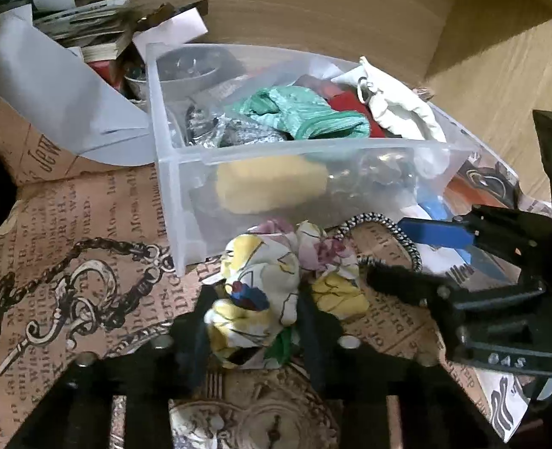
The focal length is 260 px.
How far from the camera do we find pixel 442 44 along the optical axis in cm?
33.7

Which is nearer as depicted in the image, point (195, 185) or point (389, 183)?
point (195, 185)

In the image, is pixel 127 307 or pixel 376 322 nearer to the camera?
pixel 127 307

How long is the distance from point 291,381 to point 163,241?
0.342ft

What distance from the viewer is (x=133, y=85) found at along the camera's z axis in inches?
8.20

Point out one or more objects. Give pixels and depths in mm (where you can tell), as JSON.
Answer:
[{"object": "crumpled floral cloth", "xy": [277, 292], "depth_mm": 98}, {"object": "clear plastic bin", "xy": [299, 155]}]

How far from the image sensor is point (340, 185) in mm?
134

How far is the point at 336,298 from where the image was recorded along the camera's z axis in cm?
12.5

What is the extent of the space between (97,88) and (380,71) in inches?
9.66

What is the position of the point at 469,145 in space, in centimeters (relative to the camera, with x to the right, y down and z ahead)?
(18.2, -7.3, 18.8)

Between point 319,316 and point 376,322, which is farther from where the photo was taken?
point 376,322

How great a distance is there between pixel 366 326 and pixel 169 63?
24.0 centimetres

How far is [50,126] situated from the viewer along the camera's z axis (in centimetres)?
13.2

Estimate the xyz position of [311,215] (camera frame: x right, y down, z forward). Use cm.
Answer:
(2.0, -0.5, 14.8)

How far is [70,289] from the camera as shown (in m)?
0.108

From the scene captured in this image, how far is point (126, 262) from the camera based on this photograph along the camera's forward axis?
0.129m

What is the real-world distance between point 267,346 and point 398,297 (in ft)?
0.272

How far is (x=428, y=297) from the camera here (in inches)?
4.56
